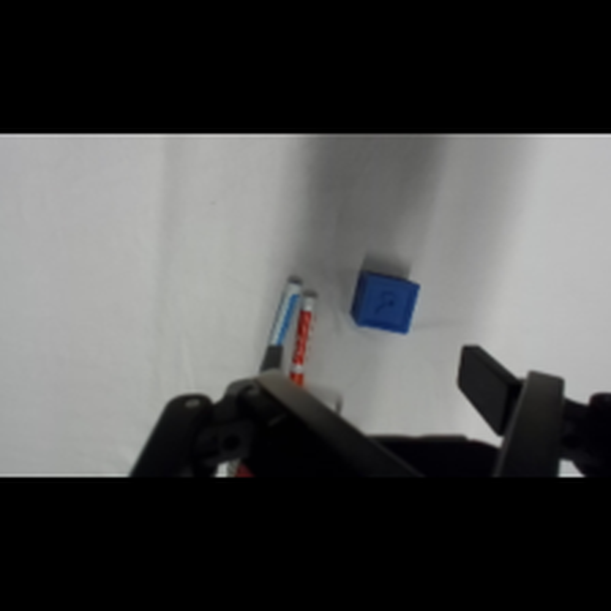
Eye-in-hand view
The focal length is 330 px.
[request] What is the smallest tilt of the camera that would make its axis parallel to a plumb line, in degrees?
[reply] Around 10 degrees
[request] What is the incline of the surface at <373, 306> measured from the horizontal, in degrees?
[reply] Around 3 degrees
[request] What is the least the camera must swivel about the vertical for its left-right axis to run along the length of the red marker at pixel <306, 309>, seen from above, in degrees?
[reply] Around 82 degrees
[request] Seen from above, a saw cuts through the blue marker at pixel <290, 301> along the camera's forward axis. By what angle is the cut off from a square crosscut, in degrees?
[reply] Around 69 degrees
